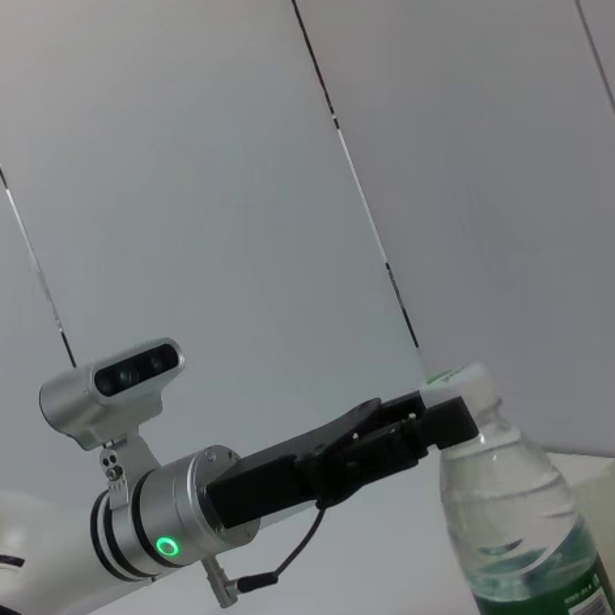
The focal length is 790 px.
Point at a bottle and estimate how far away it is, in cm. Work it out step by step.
Pixel: (522, 543)
Endpoints: (451, 535), (568, 487)
Apparent size = √((568 − 451)² + (535 − 487)²) = 126 px
Physical size ≈ 5.8 cm
Distance = focal length × physical size ÷ apparent size = 790 × 5.8 ÷ 126 = 36.4 cm
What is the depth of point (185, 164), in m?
0.92
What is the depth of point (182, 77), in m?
0.93
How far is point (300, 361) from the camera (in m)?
0.95
